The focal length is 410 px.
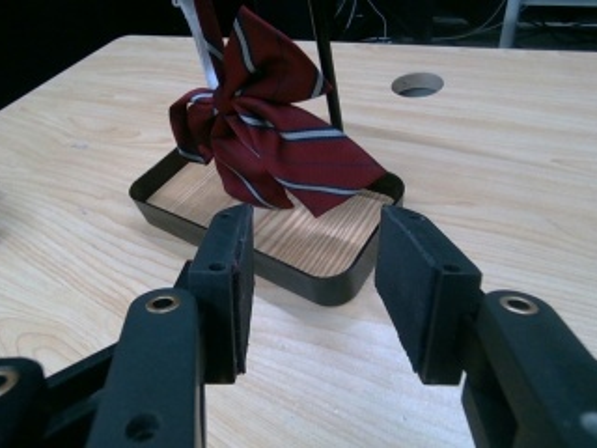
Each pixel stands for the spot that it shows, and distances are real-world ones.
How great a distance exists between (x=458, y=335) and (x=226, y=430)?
16.6cm

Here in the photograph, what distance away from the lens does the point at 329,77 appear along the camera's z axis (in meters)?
0.245

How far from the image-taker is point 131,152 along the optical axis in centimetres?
41.6

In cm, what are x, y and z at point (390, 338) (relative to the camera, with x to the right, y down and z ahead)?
(5.1, 6.4, 22.6)

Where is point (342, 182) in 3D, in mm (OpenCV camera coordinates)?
(25, -24, 237)

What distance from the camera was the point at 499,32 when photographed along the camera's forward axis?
172.4 cm

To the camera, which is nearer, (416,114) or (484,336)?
(484,336)

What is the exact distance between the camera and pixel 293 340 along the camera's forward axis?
0.235m

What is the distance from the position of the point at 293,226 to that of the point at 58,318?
0.178 m

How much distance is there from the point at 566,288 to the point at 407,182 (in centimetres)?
12.5

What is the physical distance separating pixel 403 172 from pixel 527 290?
0.125 m

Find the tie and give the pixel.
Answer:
(271, 140)

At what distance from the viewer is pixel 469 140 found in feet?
1.089

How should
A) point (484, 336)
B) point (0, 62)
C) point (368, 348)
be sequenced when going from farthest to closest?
point (0, 62), point (368, 348), point (484, 336)

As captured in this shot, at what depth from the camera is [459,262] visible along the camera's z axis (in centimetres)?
7.9

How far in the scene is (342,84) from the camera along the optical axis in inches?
16.99

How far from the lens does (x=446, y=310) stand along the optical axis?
7.9 centimetres

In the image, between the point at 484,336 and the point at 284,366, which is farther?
the point at 284,366
